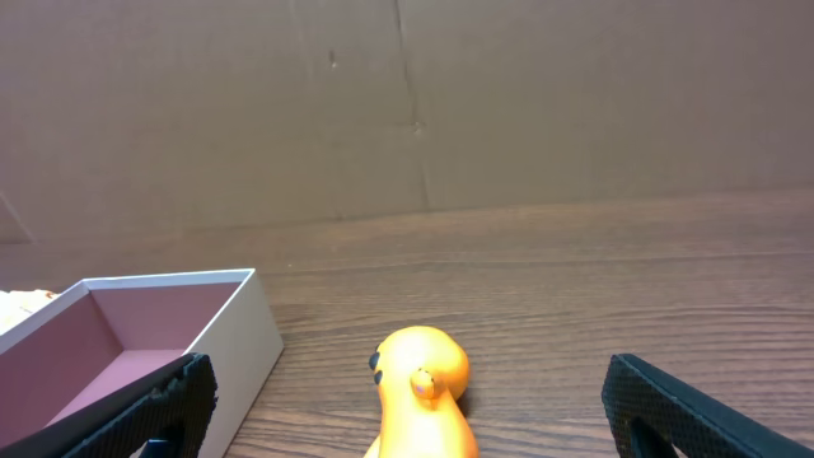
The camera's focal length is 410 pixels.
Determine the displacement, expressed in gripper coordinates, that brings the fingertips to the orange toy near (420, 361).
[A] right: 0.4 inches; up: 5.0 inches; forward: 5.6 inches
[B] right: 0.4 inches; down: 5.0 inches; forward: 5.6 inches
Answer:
B
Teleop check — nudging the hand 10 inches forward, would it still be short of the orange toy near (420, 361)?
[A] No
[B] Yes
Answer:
A
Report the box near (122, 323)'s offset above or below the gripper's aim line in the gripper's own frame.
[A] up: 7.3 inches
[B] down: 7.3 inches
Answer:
B
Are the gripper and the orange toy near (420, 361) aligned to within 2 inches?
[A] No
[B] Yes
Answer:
A
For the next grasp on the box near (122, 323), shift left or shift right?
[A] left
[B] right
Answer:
A
